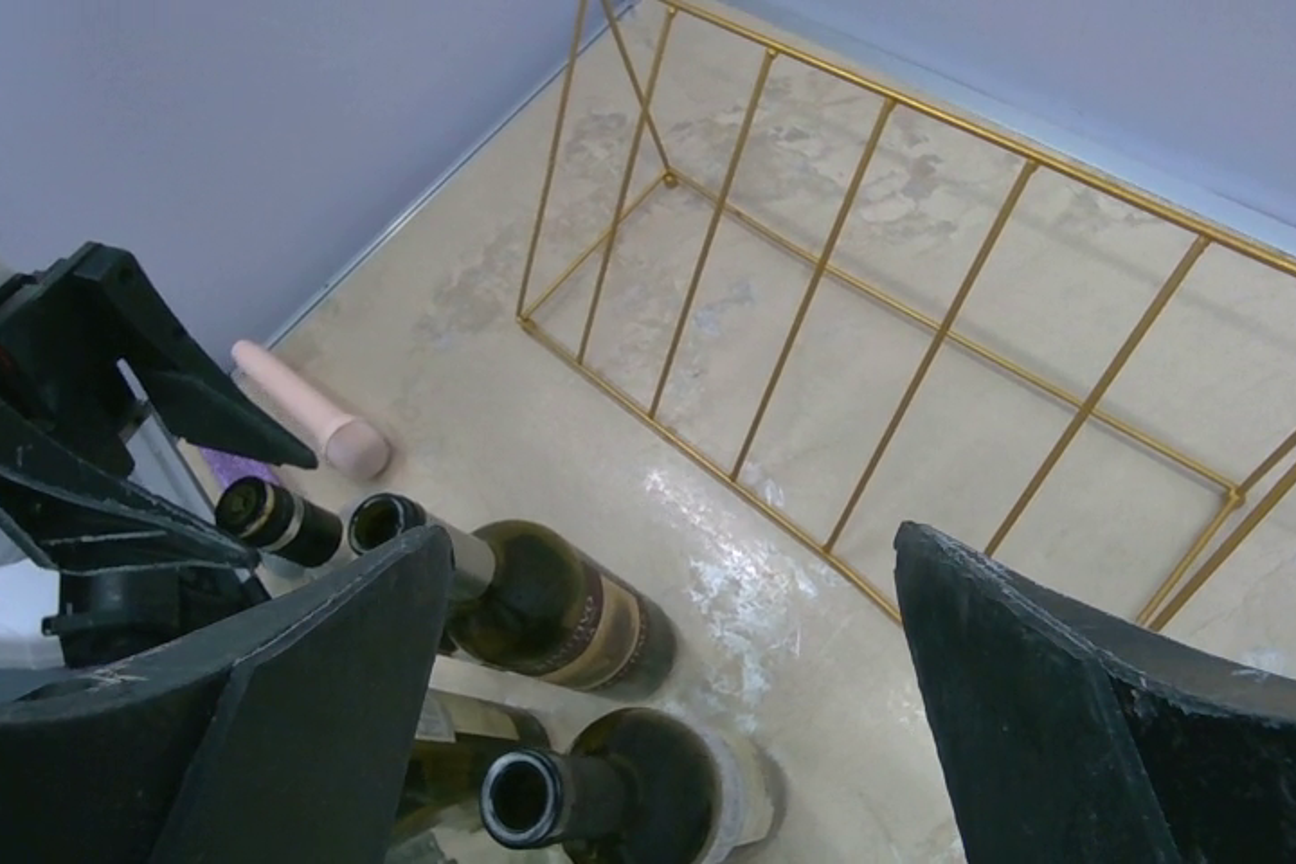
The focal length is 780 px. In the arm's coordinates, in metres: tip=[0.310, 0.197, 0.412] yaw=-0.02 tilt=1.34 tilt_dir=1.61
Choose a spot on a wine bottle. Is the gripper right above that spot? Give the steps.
Wine bottle: pixel (551, 620)
Spot straight below the gripper: (852, 794)
Offset right in the picture ≈ -0.121 m
Offset up in the picture ≈ 0.065 m
Picture right, in the arm's axes = (cos(yaw), sin(yaw)) = (cos(-0.02), sin(-0.02)) = (1.000, -0.020)
Picture up, in the arm's axes = (-sin(yaw), cos(yaw)) = (0.020, 1.000)
Move = offset right × picture right + offset up × picture up = -0.121 × (1.000, -0.020) + 0.065 × (0.020, 1.000) = (-0.120, 0.067) m
Goal = tip + move = (0.310, 0.197) + (-0.120, 0.067) = (0.190, 0.264) m
Distance to move = √((-0.120)² + 0.067²) = 0.137 m
Lined up (within 0.02 m)? 0.137 ≥ 0.02, so no
